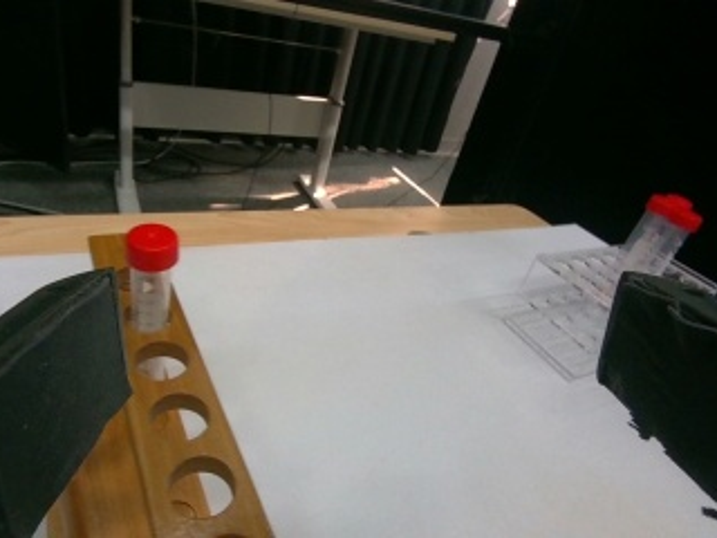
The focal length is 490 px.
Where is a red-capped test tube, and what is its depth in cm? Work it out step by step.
Position in the image: (153, 249)
Edge pixels: (131, 279), (171, 279)
Span in the image = 171 - 131 = 40 px
True span ≈ 1.6 cm
Distance from the camera = focal length · true span / span in the image = 490 · 1.6 / 40 = 19.6 cm
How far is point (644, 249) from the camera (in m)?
0.428
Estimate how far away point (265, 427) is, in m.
0.291
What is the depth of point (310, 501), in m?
0.259
